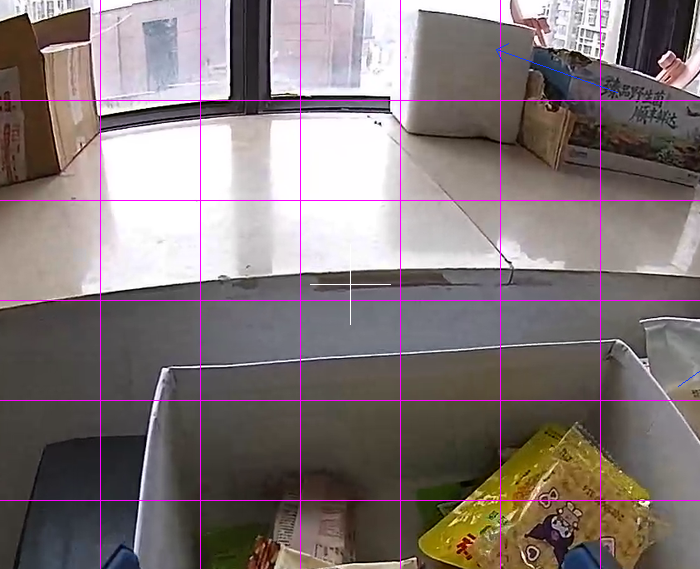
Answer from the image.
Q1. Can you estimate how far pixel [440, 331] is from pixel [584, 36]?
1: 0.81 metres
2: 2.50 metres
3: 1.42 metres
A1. 1

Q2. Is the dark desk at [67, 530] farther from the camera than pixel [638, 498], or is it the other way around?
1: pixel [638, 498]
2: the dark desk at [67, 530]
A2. 2

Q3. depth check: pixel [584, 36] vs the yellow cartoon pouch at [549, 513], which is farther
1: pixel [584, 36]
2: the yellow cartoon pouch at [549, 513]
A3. 1

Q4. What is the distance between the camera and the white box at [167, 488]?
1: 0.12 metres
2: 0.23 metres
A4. 2

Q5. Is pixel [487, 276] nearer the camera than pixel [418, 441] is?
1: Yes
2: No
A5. 2

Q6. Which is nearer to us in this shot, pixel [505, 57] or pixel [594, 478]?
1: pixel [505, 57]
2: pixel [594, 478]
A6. 2

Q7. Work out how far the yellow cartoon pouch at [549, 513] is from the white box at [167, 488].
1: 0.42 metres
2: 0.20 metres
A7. 2

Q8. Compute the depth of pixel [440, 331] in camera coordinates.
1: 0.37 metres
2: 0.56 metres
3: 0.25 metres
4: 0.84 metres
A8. 1

